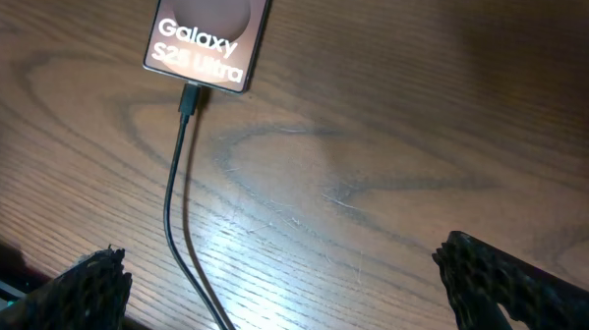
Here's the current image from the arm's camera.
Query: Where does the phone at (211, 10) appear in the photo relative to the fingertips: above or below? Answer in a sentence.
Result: In the photo, the phone at (211, 10) is above the fingertips.
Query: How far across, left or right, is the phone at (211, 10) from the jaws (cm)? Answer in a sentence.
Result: The lateral offset of the phone from the gripper fingertips is 4.8 centimetres to the left.
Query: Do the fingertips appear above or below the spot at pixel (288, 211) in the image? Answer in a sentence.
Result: The fingertips appear below the spot at pixel (288, 211) in the image.
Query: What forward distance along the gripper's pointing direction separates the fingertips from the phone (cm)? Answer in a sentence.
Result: Along the gripper's pointing direction, the phone lies ahead of the fingertips by 20.4 centimetres.
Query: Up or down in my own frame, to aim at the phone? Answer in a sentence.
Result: To line up on the phone, the camera view shows the gripper should go up.
